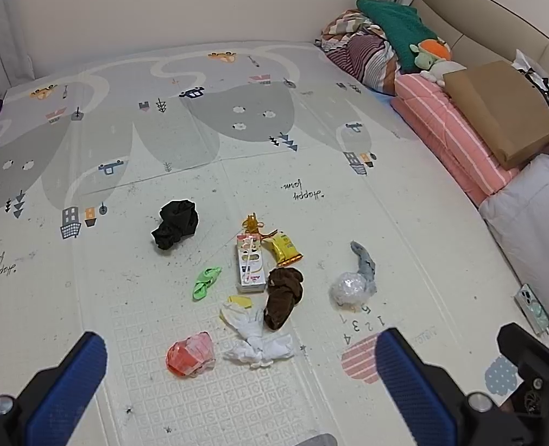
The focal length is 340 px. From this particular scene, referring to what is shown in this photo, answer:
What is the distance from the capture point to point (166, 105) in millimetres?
1034

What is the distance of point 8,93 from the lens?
1041 millimetres

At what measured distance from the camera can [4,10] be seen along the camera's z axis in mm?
784

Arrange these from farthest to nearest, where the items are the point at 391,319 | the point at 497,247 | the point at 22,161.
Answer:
the point at 497,247 > the point at 22,161 > the point at 391,319

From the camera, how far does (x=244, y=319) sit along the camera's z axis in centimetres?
62.6

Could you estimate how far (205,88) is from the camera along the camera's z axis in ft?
3.722

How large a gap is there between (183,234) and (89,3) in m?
1.161

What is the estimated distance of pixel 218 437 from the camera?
489 mm

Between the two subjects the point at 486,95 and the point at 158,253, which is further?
the point at 486,95

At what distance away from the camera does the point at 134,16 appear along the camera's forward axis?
116.8cm

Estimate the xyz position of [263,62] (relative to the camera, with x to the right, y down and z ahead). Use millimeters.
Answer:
(-34, -698, 1335)

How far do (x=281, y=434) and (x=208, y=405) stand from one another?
0.143 metres

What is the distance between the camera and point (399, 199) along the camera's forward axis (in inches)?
36.40

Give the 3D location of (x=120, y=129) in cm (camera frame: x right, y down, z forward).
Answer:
(-47.2, -29.8, 93.0)

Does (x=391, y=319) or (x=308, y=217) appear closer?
(x=391, y=319)

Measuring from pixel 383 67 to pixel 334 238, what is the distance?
2.942ft

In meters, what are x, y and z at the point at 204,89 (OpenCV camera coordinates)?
(-0.243, -0.490, 1.129)

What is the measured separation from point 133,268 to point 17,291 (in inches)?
11.25

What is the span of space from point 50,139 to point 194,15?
0.879m

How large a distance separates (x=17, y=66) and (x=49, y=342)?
125.4 cm

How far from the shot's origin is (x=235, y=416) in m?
0.518

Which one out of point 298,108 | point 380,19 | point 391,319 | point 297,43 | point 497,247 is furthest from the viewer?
point 297,43

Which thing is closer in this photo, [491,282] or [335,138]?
[491,282]
